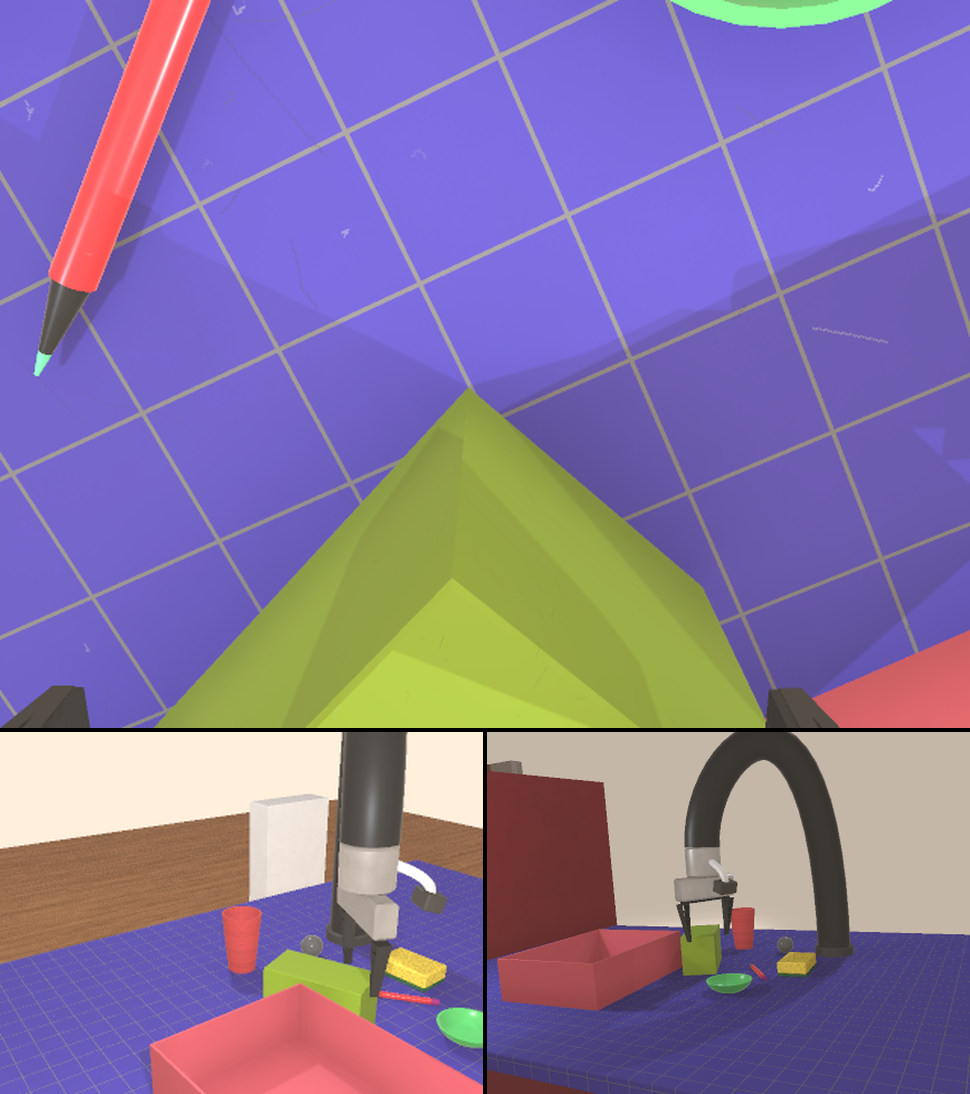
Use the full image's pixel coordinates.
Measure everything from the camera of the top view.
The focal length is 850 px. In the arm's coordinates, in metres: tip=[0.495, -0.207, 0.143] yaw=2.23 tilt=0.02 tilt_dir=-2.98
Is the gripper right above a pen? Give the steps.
Pen: at (118, 163)
Spot straight below the gripper: (449, 499)
Offset right in the picture: about -0.062 m
Offset up in the picture: about 0.075 m
Picture right, in the arm's axes = (cos(yaw), sin(yaw)) = (cos(2.23), sin(2.23)) = (-0.612, 0.790)
Picture up, in the arm's axes = (-sin(yaw), cos(yaw)) = (-0.790, -0.612)
Move = offset right * picture right + offset up * picture up = -0.062 * (-0.612, 0.790) + 0.075 * (-0.790, -0.612) = (-0.021, -0.095) m
New position = tip + move = (0.495, -0.207) + (-0.021, -0.095) = (0.474, -0.302) m
Length of the move = sqrt((-0.021)^2 + (-0.095)^2) = 0.097 m
Lined up (within 0.02 m)? 0.097 >= 0.02, so no
